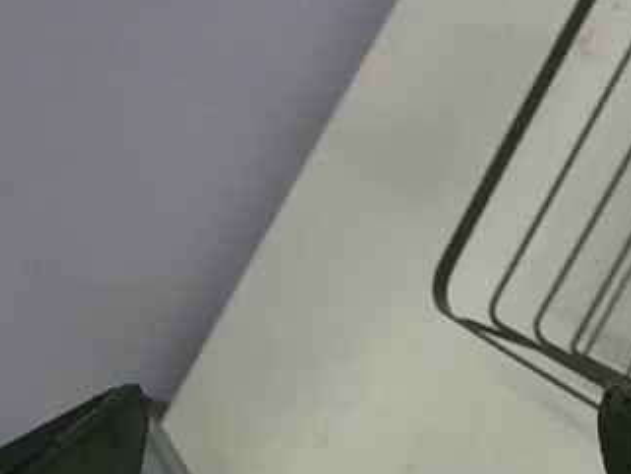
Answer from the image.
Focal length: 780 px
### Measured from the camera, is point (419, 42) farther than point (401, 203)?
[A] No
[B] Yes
[B] Yes

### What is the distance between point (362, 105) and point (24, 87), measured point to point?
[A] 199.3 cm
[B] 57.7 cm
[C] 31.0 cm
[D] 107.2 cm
[C] 31.0 cm

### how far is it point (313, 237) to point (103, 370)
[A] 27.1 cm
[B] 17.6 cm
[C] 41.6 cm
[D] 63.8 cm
[A] 27.1 cm

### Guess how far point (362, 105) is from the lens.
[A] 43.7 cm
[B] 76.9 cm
[B] 76.9 cm

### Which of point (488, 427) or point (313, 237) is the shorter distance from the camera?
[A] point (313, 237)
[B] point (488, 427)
[B] point (488, 427)

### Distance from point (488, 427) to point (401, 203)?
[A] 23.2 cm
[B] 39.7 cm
[A] 23.2 cm

